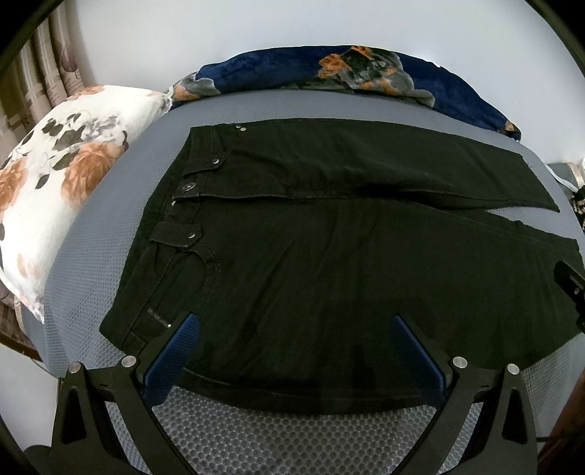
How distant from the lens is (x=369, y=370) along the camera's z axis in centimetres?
13.8

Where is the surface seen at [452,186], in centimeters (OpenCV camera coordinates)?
(20.6, -7.9, 22.9)

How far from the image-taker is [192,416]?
4.71 inches

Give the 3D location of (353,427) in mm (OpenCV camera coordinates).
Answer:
(42, 125, 115)

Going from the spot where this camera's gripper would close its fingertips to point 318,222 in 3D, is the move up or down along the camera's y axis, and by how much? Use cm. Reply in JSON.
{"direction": "up", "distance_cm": 5.9}

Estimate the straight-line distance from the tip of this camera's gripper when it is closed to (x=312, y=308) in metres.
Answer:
0.040

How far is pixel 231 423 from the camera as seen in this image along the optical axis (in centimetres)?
11.8

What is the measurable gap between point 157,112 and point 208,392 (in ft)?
2.009

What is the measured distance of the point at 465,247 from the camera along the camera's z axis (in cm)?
18.9

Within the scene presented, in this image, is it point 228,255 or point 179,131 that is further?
point 179,131

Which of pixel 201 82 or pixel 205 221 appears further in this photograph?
pixel 201 82

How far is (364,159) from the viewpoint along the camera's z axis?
0.259 metres

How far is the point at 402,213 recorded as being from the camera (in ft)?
0.702

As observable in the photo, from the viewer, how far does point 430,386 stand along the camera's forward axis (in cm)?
6.1

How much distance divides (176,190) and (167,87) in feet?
1.888

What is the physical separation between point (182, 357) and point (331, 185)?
209 mm

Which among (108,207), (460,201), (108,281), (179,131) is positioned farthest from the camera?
(179,131)

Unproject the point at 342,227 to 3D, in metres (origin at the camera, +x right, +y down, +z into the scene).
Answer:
(0.046, -0.019, 0.207)

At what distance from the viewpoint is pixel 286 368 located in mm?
142

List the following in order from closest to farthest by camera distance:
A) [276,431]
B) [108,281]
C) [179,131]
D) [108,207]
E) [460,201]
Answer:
[276,431]
[108,281]
[460,201]
[108,207]
[179,131]

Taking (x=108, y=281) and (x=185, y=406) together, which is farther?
(x=108, y=281)

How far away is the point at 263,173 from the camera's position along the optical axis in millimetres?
247

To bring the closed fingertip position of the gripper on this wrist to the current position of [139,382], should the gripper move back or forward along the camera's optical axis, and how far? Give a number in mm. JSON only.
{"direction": "back", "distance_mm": 75}

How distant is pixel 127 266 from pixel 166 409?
0.150 meters

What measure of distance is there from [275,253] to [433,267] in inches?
5.79

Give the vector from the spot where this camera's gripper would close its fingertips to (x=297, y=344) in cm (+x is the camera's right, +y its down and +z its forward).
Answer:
(0.4, 3.5, 2.1)
